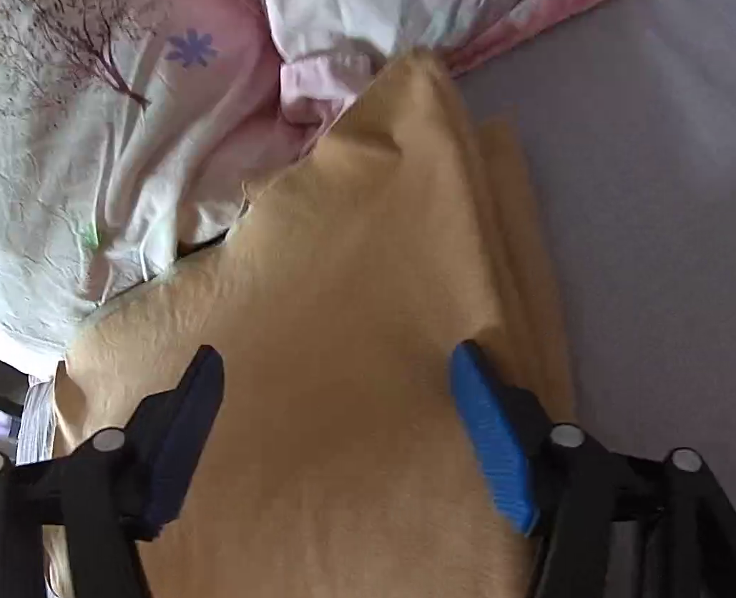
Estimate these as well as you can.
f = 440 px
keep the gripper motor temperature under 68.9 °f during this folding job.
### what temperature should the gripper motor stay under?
it should stay under 68.9 °f.

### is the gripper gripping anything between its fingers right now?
no, its fingers are open and it isn't gripping anything, though they're right over the tan cloth.

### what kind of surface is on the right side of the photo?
a plain grey fabric surface

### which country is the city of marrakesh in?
morocco

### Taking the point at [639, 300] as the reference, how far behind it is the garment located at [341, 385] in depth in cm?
The depth gap between the point at [639, 300] and the farther garment located at [341, 385] is 3.3 cm.

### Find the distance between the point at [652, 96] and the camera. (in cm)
The camera depth at the point at [652, 96] is 13.2 cm.

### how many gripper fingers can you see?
there are two gripper fingers.

